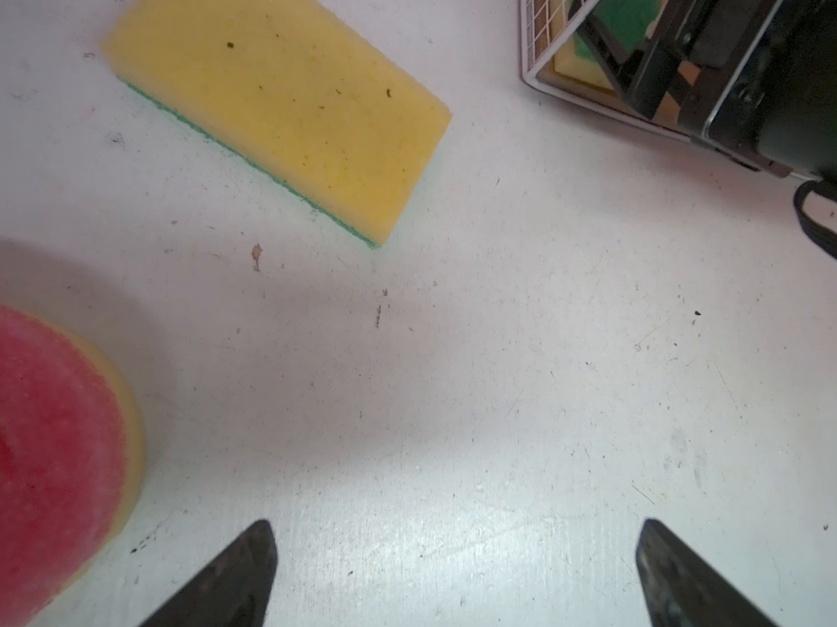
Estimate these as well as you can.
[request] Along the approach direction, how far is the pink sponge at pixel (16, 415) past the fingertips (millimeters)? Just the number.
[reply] 21
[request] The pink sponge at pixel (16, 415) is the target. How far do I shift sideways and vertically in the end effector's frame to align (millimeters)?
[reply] left: 118 and up: 20
